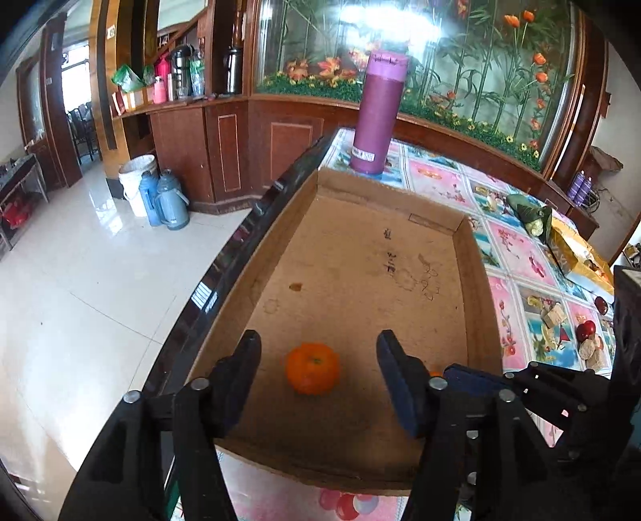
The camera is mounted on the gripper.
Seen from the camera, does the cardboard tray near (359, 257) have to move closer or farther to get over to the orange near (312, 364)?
closer
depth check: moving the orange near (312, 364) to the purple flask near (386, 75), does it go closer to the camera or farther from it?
farther
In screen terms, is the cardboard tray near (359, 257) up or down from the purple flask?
down
